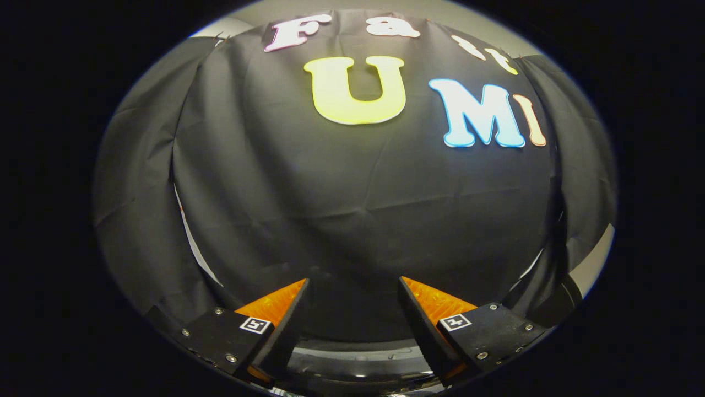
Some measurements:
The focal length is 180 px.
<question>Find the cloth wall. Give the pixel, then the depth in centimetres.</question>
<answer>[352, 209], 49 cm</answer>
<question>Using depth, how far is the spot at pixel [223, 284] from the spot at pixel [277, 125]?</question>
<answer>Approx. 62 cm</answer>
